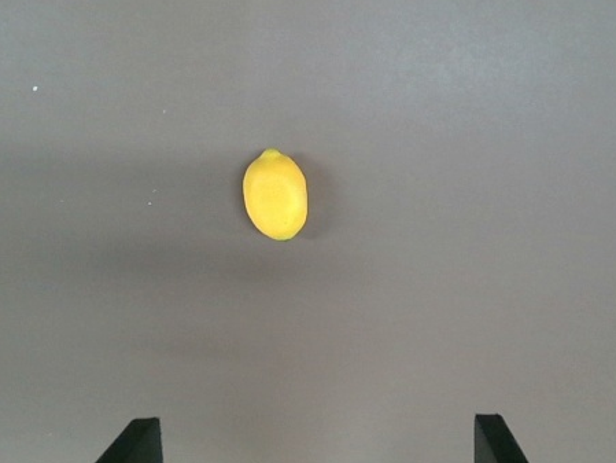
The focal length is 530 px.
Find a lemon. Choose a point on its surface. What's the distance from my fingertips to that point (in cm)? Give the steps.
Where the fingertips would meet: pixel (318, 425), depth ≈ 16.4 cm
Lemon: pixel (275, 184), depth ≈ 51.1 cm
Forward = object depth − fingertip depth = 51.1 − 16.4 = 34.7 cm
Right of the fingertips ≈ -6.4 cm
Down from the fingertips ≈ -10.5 cm
Straight-line distance = √(forward² + right² + down²) = √(34.7² + (-6.4)² + (-10.5)²) = 36.8 cm
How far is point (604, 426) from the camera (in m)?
0.629
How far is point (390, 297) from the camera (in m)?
0.588
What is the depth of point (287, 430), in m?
0.629
